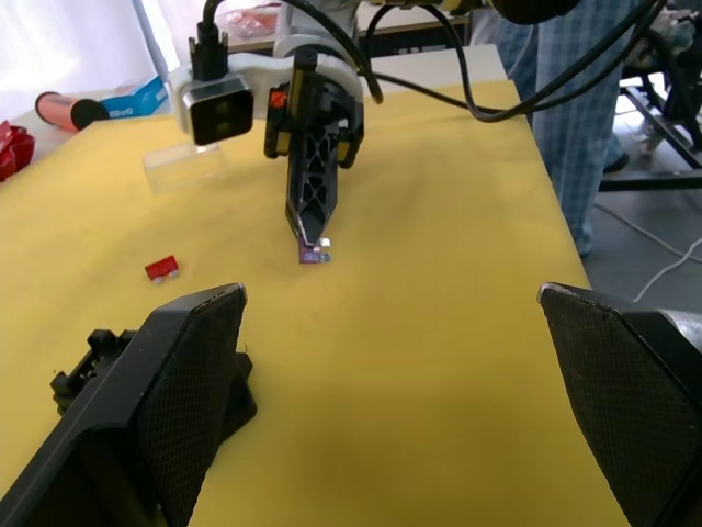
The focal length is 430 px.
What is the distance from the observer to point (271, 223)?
296mm

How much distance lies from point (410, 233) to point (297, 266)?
0.231 feet

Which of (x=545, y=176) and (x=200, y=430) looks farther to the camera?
(x=545, y=176)

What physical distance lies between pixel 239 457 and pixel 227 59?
220mm

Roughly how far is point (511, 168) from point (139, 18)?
4.294 feet

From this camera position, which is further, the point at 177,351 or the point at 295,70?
the point at 295,70

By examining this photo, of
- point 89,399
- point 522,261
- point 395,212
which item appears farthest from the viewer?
point 395,212

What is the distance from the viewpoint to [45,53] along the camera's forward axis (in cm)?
87.8

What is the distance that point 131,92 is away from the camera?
23.76 inches

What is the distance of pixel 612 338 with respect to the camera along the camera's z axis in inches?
2.93

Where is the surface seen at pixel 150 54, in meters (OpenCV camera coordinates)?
(-0.579, -0.606, 1.241)

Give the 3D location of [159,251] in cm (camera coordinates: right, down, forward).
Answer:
(-12.9, -0.8, 29.1)

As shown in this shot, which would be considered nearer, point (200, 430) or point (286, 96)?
point (200, 430)

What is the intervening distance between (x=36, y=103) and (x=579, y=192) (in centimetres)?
109.4

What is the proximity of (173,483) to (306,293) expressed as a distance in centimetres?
16.9

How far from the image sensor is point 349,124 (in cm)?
28.6

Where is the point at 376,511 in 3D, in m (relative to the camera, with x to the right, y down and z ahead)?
(0.008, 0.080, 0.139)

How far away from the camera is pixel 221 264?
268mm

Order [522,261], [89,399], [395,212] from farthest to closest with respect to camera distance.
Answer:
[395,212], [522,261], [89,399]

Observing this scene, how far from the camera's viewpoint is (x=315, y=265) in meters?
0.25

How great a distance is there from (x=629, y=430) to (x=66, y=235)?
14.73 inches

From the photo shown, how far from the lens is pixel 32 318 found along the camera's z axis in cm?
25.4

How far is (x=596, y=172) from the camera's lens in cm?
101.9
